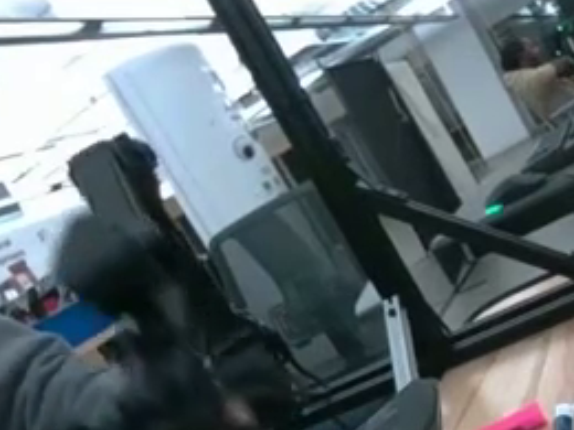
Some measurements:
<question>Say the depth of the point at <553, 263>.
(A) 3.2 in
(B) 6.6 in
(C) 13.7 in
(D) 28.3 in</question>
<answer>(D)</answer>
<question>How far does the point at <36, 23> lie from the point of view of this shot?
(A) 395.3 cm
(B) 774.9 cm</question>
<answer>(A)</answer>
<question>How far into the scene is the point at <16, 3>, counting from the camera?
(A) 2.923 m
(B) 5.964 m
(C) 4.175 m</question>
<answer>(C)</answer>
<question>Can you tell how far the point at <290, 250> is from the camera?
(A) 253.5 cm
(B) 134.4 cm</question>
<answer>(A)</answer>
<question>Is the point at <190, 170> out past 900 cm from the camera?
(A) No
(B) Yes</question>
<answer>(A)</answer>
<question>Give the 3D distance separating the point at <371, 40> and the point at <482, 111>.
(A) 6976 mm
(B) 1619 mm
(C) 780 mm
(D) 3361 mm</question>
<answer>(C)</answer>
